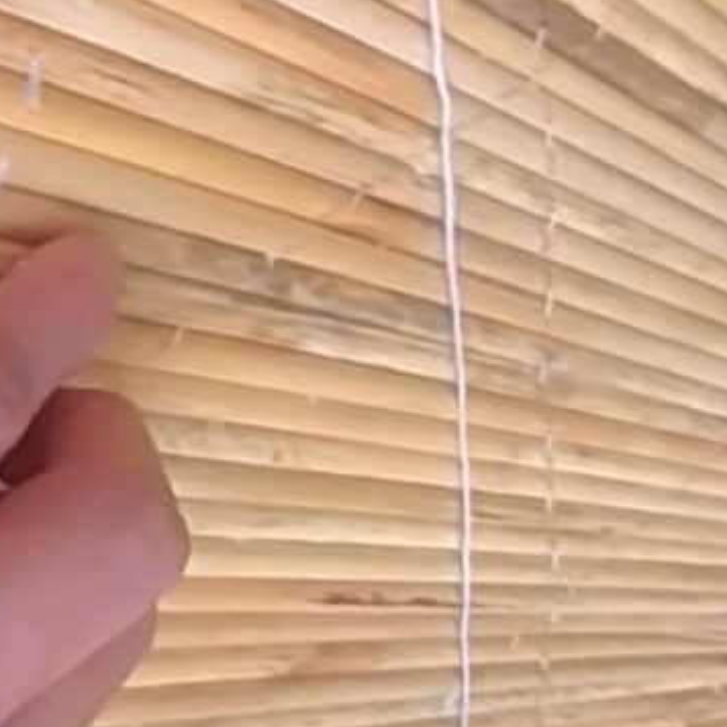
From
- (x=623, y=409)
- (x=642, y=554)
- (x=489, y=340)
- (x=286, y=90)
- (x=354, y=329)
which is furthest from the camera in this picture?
(x=642, y=554)

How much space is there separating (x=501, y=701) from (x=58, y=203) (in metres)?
0.230

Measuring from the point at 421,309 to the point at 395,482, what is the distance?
0.042 metres

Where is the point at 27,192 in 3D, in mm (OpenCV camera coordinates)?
(-48, -24, 204)

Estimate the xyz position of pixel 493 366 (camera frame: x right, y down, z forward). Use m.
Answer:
(0.027, 0.001, 0.310)

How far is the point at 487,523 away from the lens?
1.113ft

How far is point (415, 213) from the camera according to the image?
0.268 metres

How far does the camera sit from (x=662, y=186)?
0.323m

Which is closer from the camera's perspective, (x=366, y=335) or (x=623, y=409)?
(x=366, y=335)

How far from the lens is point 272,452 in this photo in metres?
0.271

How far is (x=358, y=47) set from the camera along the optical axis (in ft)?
0.775

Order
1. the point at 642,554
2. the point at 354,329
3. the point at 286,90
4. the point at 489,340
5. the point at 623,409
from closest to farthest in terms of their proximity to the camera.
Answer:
the point at 286,90 < the point at 354,329 < the point at 489,340 < the point at 623,409 < the point at 642,554

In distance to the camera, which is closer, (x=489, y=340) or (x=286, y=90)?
(x=286, y=90)

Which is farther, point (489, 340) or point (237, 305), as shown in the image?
point (489, 340)

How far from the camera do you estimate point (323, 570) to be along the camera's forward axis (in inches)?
11.86

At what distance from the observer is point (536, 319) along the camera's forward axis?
0.313 metres

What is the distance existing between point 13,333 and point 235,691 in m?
0.136

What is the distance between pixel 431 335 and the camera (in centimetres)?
28.9

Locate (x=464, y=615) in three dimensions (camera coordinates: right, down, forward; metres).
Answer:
(0.024, 0.060, 0.352)

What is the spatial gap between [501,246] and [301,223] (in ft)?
0.190

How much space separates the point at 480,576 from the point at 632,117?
11.5 cm

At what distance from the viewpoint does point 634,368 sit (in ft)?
1.161

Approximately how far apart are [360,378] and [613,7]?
0.086 meters
